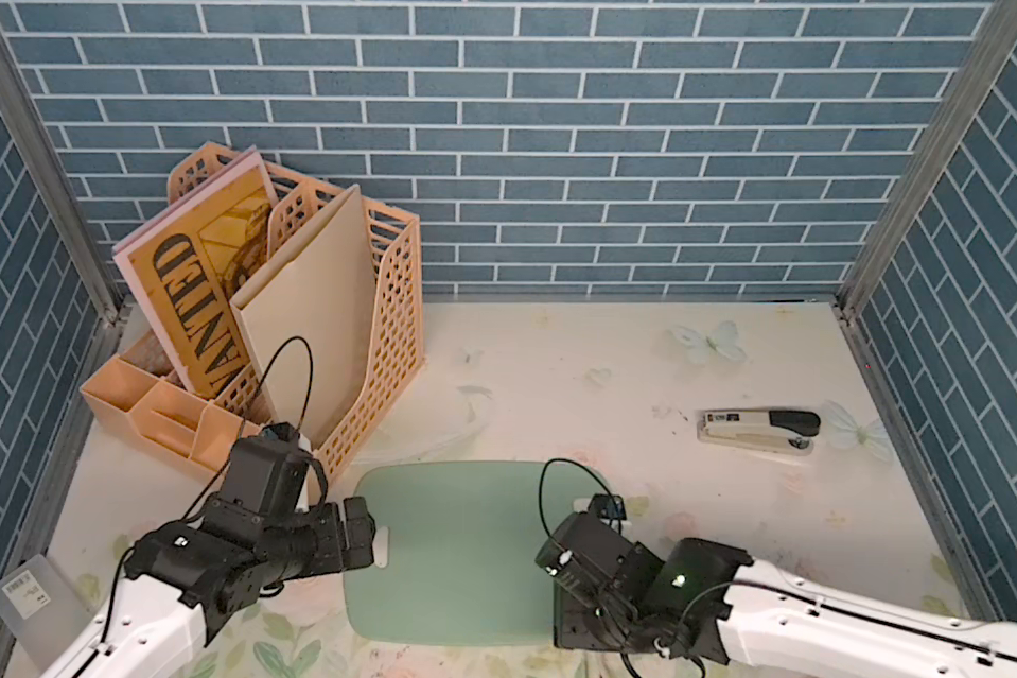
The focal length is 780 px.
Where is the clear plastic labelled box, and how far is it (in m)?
(23, 603), 0.886 m
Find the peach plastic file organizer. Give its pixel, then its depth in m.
(209, 160), 1.048 m
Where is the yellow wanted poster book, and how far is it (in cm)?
(185, 263), 92.4 cm
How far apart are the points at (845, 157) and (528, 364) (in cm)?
52.2
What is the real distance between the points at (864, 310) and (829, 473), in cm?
35.3
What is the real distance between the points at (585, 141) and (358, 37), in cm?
32.4
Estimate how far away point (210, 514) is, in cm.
62.2
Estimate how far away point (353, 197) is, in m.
0.924
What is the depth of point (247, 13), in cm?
91.6
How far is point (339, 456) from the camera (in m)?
1.006
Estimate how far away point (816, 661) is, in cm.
52.1
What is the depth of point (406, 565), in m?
0.942
